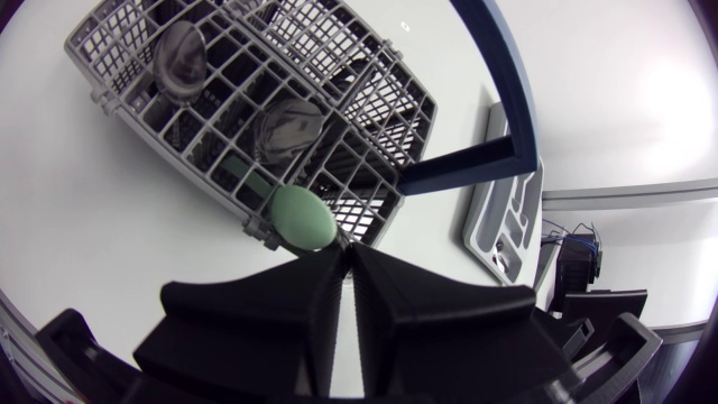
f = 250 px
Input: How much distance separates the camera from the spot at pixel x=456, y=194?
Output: 38.5 centimetres
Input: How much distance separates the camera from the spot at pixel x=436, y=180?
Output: 12.8 centimetres
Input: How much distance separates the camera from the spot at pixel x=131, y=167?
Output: 15.9 centimetres
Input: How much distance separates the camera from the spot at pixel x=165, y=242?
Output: 17.3 centimetres
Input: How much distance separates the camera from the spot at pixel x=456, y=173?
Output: 11.6 centimetres
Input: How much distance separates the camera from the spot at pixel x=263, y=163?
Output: 11.1 centimetres
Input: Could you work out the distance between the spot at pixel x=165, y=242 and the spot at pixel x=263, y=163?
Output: 14.6 centimetres
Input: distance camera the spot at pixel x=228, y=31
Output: 10.2 centimetres
